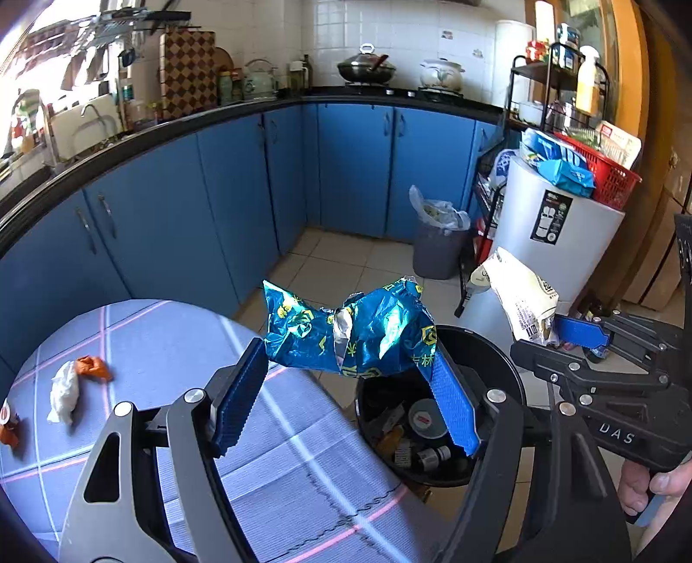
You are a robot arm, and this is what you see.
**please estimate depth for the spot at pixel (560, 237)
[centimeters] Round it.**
49 centimeters

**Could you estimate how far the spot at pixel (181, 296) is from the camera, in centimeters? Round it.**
70 centimeters

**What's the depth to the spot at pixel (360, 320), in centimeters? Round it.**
10 centimeters

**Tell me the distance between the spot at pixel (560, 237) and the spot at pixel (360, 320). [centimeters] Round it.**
66 centimeters

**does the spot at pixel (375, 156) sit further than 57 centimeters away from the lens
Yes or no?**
yes

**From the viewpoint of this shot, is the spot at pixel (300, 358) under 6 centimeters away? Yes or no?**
no

